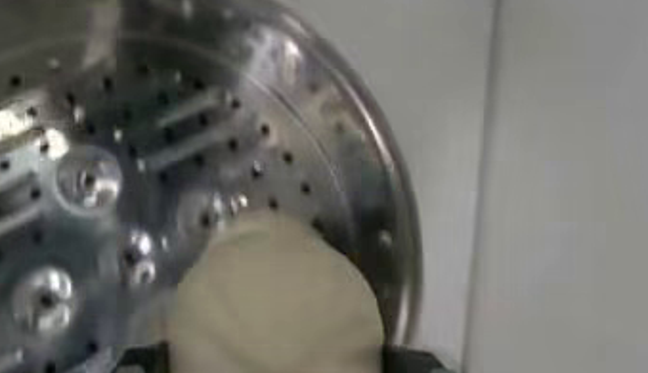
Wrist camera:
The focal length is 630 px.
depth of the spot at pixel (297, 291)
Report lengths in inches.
8.8 inches
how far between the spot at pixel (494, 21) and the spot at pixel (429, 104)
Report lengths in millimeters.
135 millimeters
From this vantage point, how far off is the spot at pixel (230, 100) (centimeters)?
39.5 centimeters
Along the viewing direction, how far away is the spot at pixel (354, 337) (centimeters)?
22.4 centimeters
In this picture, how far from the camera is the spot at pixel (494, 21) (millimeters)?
696 millimeters
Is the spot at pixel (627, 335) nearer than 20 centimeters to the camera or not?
no
